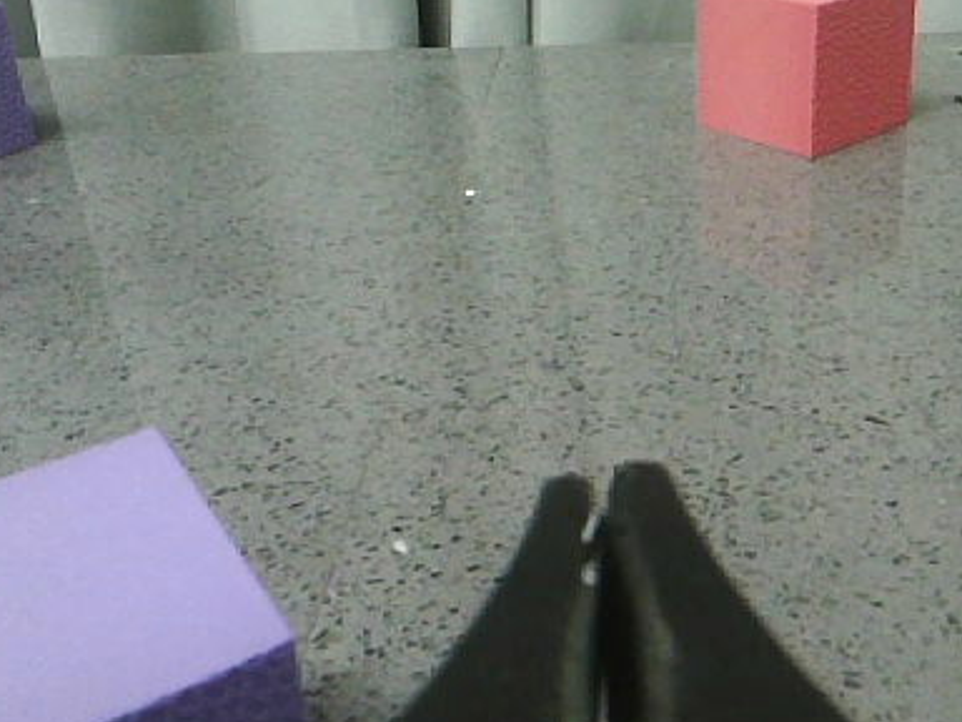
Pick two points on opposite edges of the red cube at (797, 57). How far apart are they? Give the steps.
Actual span: about 8.4 cm
Opposite edges: (698, 52), (913, 65)
Apparent span = sqrt((913 - 698)^2 + (65 - 52)^2) = 215 px
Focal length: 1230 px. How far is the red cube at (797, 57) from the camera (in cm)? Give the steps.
Depth = focal length * actual span / apparent span = 1230 * 8.4 / 215 = 48.1 cm
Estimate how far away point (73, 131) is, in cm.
52.6
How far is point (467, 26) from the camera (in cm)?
63.2
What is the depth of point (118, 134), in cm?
52.1
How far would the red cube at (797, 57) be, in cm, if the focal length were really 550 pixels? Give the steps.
Depth = focal length * actual span / apparent span = 550 * 8.4 / 215 = 21.5 cm
